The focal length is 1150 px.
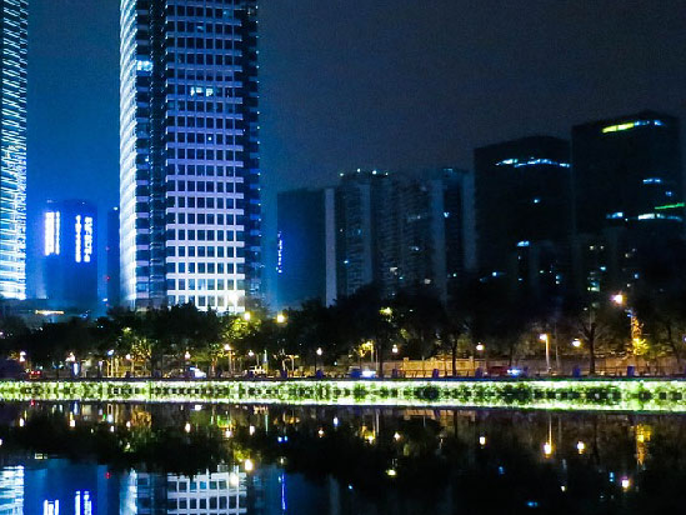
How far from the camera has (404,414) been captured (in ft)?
179

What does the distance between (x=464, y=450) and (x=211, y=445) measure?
336 inches

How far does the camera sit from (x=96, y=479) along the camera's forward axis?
963 inches

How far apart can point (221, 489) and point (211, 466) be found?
5.16 m

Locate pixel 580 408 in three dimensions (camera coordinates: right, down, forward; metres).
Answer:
(11.47, 7.28, 55.44)

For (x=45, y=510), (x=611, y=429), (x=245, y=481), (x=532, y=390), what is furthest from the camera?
(x=532, y=390)

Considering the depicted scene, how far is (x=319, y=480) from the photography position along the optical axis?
2372 centimetres

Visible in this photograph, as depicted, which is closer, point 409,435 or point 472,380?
point 409,435

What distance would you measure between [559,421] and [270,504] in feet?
83.8

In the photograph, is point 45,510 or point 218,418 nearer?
point 45,510

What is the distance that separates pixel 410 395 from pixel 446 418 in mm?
27209

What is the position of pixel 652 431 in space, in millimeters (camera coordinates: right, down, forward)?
(9613, 5410, 35524)

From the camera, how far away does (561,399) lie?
65984 millimetres

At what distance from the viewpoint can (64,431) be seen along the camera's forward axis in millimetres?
43986

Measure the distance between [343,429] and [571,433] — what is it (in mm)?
9967

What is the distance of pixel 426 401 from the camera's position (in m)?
71.4

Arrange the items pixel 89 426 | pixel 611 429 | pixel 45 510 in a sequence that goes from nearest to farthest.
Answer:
pixel 45 510 < pixel 611 429 < pixel 89 426

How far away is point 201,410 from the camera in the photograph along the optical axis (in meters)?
66.3

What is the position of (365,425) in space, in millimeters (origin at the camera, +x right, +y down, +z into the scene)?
(889, 6585, 45253)

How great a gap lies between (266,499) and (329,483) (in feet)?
9.58

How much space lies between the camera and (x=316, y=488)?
22269 mm

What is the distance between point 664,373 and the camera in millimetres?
76865

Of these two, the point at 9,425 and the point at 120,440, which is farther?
the point at 9,425
